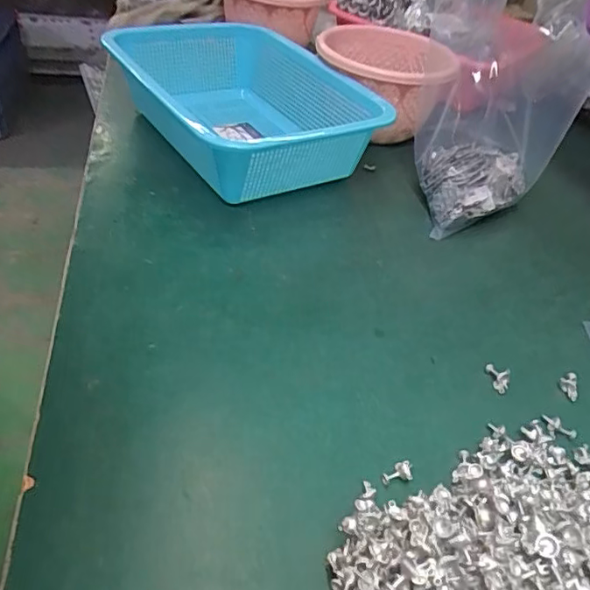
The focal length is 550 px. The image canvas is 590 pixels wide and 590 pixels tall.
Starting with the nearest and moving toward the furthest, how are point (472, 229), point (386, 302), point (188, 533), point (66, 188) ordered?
point (188, 533)
point (386, 302)
point (472, 229)
point (66, 188)

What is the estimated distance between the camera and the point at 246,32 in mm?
535

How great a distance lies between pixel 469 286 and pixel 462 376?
0.314ft

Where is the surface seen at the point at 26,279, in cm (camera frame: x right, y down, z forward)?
(-61.6, -3.5, 126.6)

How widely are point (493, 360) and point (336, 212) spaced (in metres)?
0.187

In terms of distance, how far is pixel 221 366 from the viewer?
0.341m

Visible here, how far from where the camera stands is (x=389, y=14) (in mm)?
669

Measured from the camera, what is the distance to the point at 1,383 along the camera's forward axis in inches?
43.04

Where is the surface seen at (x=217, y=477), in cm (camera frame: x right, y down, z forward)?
(-4.0, 9.5, 28.8)

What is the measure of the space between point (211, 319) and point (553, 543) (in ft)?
0.762

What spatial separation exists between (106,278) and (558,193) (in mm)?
440

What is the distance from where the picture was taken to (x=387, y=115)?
0.465 metres

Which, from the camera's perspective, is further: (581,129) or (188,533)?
(581,129)

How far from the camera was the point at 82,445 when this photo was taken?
29.1 centimetres

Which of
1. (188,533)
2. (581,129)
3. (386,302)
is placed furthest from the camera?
(581,129)

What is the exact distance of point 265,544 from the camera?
0.875 feet

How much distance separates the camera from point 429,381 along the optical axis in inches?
14.11

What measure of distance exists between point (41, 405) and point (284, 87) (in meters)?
0.400

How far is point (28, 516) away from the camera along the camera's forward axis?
0.856 ft

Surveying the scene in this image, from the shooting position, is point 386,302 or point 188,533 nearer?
point 188,533

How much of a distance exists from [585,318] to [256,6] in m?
0.458

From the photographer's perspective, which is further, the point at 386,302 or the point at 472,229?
the point at 472,229

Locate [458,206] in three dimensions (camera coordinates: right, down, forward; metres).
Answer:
(0.138, -0.075, 0.467)
